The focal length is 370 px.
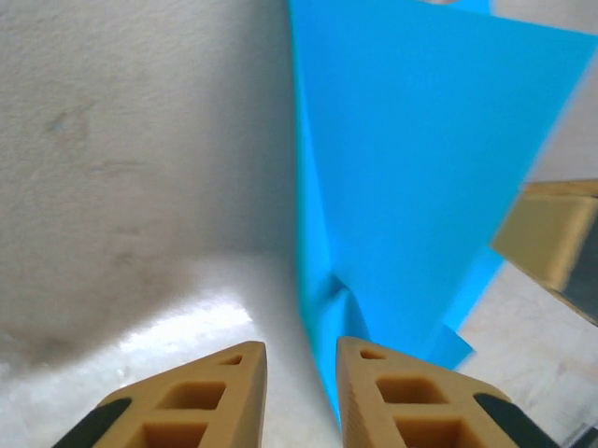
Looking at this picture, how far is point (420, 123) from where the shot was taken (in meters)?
0.10

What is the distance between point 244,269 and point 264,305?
0.02 m

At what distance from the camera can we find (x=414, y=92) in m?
0.10

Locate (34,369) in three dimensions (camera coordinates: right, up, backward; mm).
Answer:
(-65, -37, -90)

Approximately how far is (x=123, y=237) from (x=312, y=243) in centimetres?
5.9

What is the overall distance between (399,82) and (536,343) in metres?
0.28

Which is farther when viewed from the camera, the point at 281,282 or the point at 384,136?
the point at 281,282

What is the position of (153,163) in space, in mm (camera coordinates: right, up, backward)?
(-37, 15, -95)

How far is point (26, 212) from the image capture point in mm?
82

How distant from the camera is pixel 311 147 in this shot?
11.6cm

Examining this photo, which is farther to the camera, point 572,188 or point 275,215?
point 572,188

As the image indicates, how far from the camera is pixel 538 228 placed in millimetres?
134

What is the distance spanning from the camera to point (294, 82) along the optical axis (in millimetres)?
112

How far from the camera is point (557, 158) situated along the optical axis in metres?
0.23

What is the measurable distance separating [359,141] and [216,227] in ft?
0.16

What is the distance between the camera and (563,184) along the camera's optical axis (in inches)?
6.40

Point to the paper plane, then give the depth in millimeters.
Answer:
(420,168), 105 millimeters

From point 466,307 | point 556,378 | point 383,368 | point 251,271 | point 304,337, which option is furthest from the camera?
point 556,378
